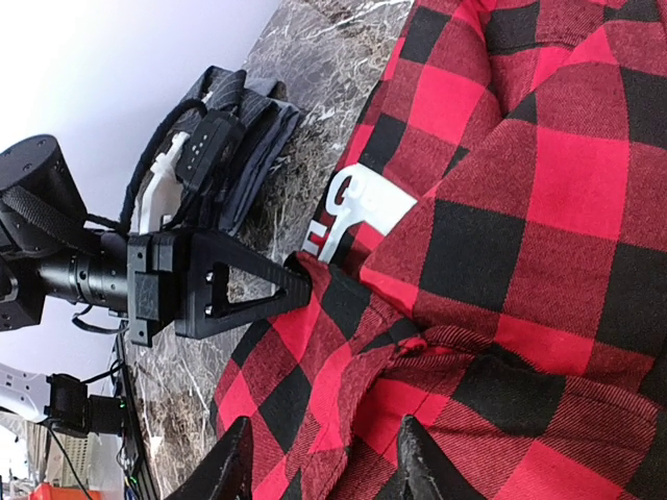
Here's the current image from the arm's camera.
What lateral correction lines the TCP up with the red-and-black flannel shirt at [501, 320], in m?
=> Right 0.07m.
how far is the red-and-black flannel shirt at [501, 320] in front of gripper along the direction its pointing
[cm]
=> 4cm.
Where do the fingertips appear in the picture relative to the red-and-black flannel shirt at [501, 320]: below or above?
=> Below.
